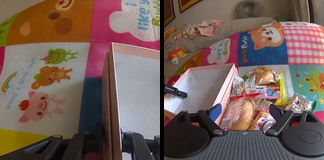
Distance of the spot at 125,74 from the lens?
0.183 m
Tell me how far it is between the spot at 101,27 and the spot at 125,74.
0.133 m
Please give distance of the spot at 151,114 from the spot at 159,84.
0.055 m
Range to the spot at 159,84?
0.184 m
Tell me if the spot at 151,114 is beyond 0.07 m from the camera.
yes
Tell me the distance from the viewpoint to the spot at 140,34.
0.260 m
Give me the range from the camera to the spot at 8,12.
0.594 m
Estimate the camera's range to the spot at 86,44.
0.274 m
